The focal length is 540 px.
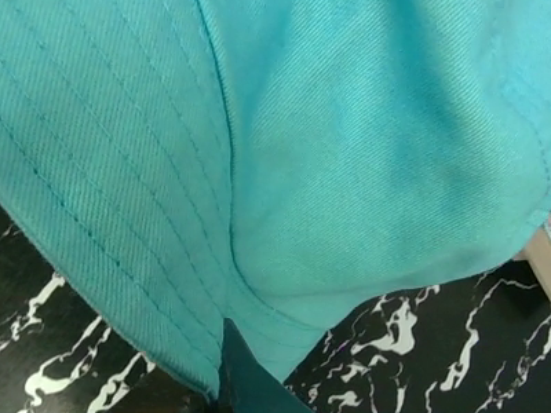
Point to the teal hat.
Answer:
[254,102]

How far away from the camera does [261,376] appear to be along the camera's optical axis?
97 mm

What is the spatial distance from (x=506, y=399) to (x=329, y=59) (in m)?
0.353

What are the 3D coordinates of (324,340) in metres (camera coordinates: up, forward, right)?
(-0.092, 0.368, 0.033)

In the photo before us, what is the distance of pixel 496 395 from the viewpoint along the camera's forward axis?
1.319 feet

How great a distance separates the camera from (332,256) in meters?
0.157

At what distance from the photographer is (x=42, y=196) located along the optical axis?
84mm

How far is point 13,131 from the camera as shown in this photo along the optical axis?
0.267 ft

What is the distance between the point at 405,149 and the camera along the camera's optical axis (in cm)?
15.0

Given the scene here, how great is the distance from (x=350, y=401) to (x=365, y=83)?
27.3 centimetres

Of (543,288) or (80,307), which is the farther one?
(543,288)

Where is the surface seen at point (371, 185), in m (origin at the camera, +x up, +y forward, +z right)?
(0.006, 0.153, 0.026)

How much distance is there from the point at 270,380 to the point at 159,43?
66 mm

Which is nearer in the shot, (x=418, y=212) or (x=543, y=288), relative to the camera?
(x=418, y=212)

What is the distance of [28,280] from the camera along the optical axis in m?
0.314

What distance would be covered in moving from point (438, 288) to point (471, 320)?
0.035 m

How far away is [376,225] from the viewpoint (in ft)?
0.511

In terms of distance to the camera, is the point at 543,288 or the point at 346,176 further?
the point at 543,288
